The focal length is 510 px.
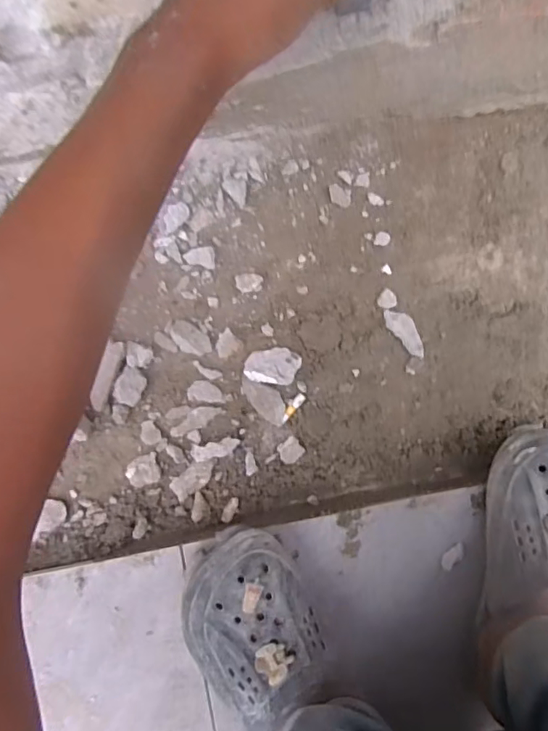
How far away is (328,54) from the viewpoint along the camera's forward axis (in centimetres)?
34.5

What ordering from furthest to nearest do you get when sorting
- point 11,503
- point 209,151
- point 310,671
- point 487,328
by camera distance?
1. point 487,328
2. point 209,151
3. point 310,671
4. point 11,503

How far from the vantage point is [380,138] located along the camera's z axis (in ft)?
1.550

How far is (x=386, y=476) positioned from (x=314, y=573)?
0.382ft

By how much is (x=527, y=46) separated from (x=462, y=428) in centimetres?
32.2

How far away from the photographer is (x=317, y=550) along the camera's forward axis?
458 millimetres

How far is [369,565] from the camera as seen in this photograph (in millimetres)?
464

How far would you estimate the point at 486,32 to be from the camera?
34.3 cm

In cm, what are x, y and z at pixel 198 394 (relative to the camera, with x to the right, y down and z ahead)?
(-7.0, 2.7, 47.7)

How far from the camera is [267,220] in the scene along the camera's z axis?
18.60 inches

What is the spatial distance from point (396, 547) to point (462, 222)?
1.029 feet

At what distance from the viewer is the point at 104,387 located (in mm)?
468

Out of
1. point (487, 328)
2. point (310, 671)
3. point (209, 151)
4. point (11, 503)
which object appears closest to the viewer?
point (11, 503)

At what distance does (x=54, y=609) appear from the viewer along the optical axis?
1.419 ft

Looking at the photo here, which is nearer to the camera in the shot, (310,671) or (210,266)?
(310,671)

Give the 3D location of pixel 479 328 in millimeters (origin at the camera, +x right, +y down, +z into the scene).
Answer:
(201, -36, 503)

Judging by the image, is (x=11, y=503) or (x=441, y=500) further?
(x=441, y=500)

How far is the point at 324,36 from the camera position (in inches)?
13.31

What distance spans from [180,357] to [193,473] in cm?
10.9

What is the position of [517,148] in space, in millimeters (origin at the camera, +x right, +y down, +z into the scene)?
(235, -209, 494)

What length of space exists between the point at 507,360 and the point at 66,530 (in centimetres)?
45.1

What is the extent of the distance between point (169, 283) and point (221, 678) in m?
0.335
